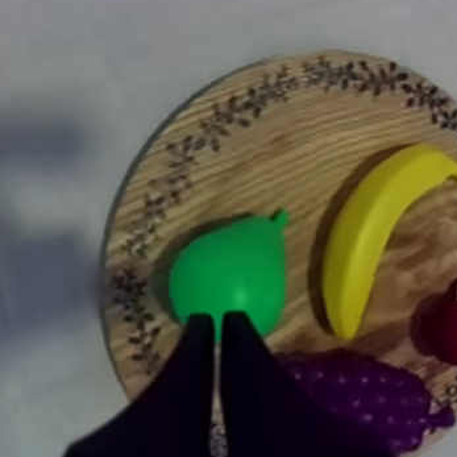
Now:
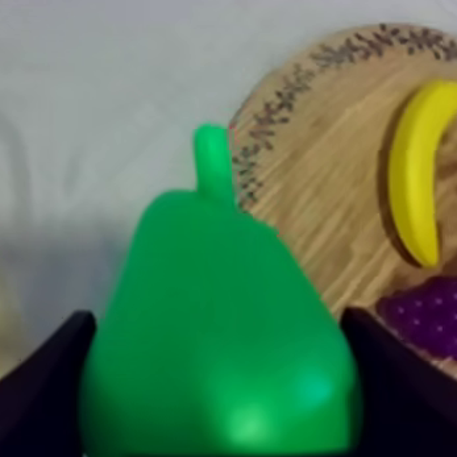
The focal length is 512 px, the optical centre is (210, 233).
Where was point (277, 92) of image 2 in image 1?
[250, 89]
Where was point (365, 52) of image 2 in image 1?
[362, 84]
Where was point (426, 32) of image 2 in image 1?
[433, 91]
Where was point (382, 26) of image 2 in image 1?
[392, 66]
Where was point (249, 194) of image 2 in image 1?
[173, 192]
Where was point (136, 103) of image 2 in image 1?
[87, 42]
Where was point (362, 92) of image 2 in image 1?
[341, 125]
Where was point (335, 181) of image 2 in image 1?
[275, 210]
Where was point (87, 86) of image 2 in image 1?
[40, 3]
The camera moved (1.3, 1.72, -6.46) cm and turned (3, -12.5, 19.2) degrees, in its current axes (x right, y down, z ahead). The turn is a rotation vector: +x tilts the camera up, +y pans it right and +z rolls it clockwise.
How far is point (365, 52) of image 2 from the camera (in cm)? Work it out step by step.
Same point in image 1: (362, 84)
Lens distortion: too large to triangulate
Depth by eye ≈ 38.5 cm
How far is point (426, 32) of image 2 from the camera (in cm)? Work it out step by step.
Same point in image 1: (433, 91)
Lens distortion: too large to triangulate
Depth by eye ≈ 38.2 cm
